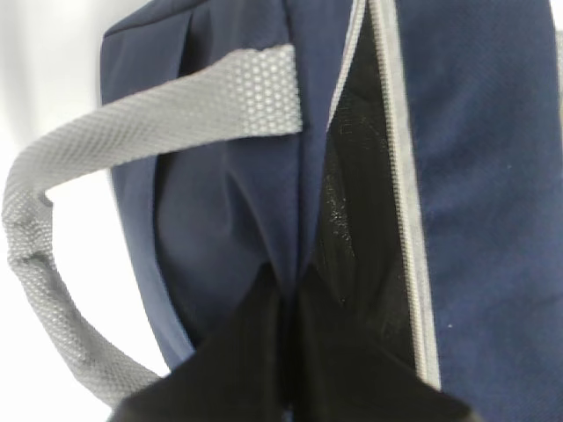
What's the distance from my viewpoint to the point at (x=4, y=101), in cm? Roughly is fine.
28 cm

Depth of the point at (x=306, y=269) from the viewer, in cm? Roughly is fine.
11 cm

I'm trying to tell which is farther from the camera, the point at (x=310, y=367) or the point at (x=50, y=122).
The point at (x=50, y=122)

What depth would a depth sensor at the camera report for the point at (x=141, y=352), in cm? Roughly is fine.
32 cm

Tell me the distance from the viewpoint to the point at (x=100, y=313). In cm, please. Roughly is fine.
31 cm

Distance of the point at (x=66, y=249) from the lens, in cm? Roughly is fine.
30 cm

